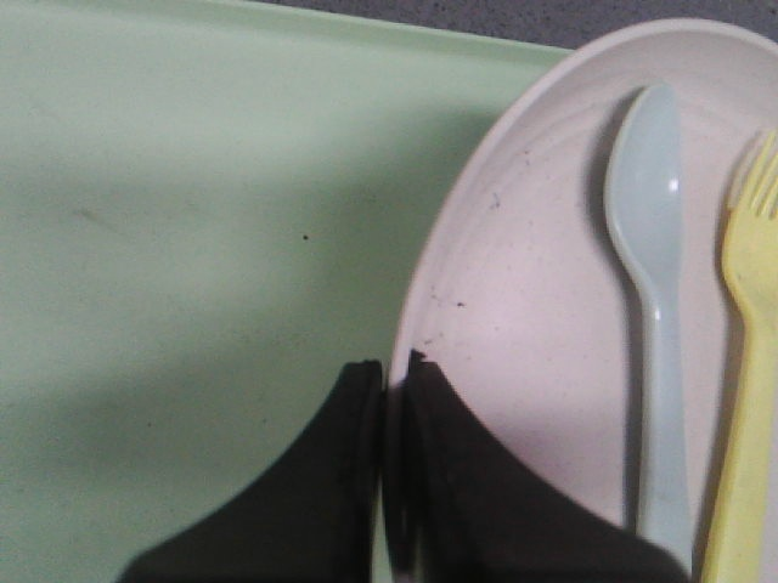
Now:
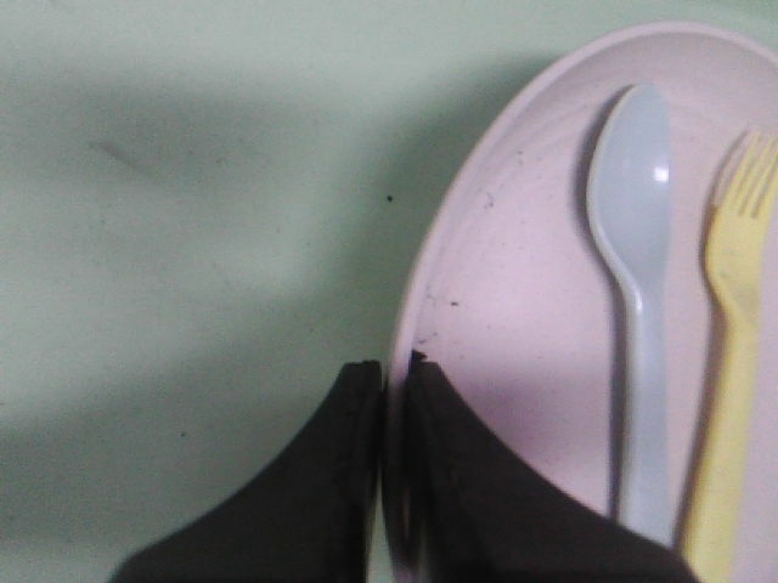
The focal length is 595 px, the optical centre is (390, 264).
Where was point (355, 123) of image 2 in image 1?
[279, 180]
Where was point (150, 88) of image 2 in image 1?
[114, 167]
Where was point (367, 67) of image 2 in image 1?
[286, 137]
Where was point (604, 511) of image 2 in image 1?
hidden
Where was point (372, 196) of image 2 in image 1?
[296, 236]
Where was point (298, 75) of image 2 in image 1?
[231, 148]
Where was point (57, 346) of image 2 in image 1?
[52, 366]
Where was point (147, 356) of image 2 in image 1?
[122, 370]
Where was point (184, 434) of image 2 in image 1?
[153, 428]
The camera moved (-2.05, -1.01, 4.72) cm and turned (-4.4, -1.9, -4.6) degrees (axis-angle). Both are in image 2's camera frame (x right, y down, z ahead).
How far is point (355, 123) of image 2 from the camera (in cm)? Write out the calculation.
Same point in image 1: (279, 180)
Lens distortion: small
Without the rotation = (279, 180) rotated by (4.4, 1.9, 4.6) degrees = (307, 125)
Disparity in x = 307 − 355 = -48 px
Pixels from centre = 307 − 390 = -83 px
Depth = (focal length × move right − pixels from centre × move ahead) / disparity = (595 × (-2.05) − (-83) × 4.72) / (-48) = (-1219.75 − (-391.76)) / (-48) = -827.99 / (-48) = 17.2 cm
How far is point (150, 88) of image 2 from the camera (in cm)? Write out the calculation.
Same point in image 1: (114, 167)
Lens distortion: small
Without the rotation = (114, 167) rotated by (4.4, 1.9, 4.6) degrees = (144, 100)
Disparity in y = 100 − 88 = 12 px
Pixels from centre = 100 − 264 = -164 px
Depth = (focal length × move down − pixels from centre × move ahead) / disparity = (595 × (-1.01) − (-164) × 4.72) / 12 = (-600.95 − (-774.08)) / 12 = 173.13 / 12 = 14.4 cm
